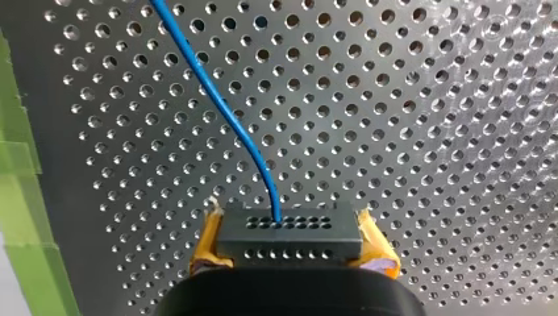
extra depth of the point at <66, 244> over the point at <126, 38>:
7.2 cm.
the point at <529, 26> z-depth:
25.7 cm.
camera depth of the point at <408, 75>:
27.5 cm.
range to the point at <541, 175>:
30.8 cm.
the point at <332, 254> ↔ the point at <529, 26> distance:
23.7 cm.
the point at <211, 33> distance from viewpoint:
25.4 cm.
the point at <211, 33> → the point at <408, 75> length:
13.7 cm.
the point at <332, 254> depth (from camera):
11.2 cm.
